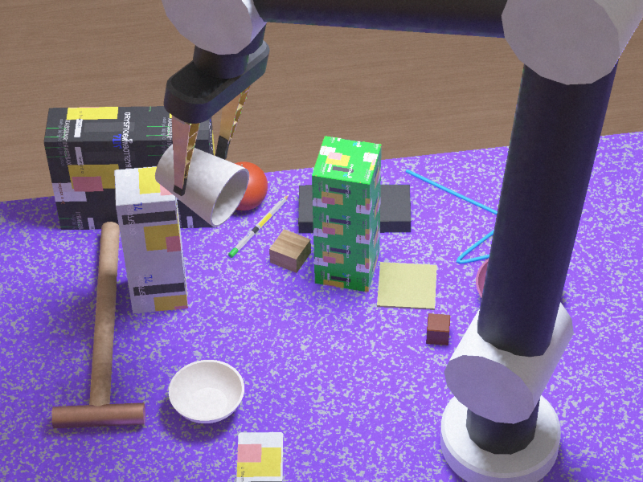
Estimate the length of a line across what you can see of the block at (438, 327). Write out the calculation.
True size ≈ 3.7 cm
Edge pixels: (437, 344), (439, 314)
Size in the image = √((439 - 437)² + (344 - 314)²) = 30 px
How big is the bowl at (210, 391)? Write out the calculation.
True size ≈ 9.1 cm
Edge pixels: (169, 391), (243, 391)
Size in the image = 243 - 169 = 74 px
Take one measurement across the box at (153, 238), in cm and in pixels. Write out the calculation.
True size ≈ 7.2 cm
Edge pixels: (121, 242), (180, 235)
Size in the image = √((180 - 121)² + (242 - 235)²) = 59 px
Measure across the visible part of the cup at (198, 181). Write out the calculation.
True size ≈ 6.5 cm
Edge pixels: (183, 202), (218, 157)
Size in the image = √((218 - 183)² + (202 - 157)²) = 57 px
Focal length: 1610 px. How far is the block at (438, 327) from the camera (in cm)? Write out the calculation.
Depth = focal length · true size / size in the image = 1610 · 3.7 / 30 = 198.6 cm
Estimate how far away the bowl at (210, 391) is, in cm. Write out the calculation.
Depth = focal length · true size / size in the image = 1610 · 9.1 / 74 = 198.0 cm
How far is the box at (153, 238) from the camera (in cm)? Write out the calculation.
Depth = focal length · true size / size in the image = 1610 · 7.2 / 59 = 196.5 cm
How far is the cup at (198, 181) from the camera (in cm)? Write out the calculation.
Depth = focal length · true size / size in the image = 1610 · 6.5 / 57 = 183.6 cm
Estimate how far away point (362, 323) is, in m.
2.061
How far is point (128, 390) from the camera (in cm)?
199.5
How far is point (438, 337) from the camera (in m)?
2.025
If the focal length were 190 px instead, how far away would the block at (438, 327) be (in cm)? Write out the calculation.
Depth = focal length · true size / size in the image = 190 · 3.7 / 30 = 23.4 cm
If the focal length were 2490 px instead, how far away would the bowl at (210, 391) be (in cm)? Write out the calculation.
Depth = focal length · true size / size in the image = 2490 · 9.1 / 74 = 306.2 cm
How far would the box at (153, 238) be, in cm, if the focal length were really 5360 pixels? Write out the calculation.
Depth = focal length · true size / size in the image = 5360 · 7.2 / 59 = 654.1 cm
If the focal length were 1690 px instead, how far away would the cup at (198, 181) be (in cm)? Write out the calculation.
Depth = focal length · true size / size in the image = 1690 · 6.5 / 57 = 192.7 cm
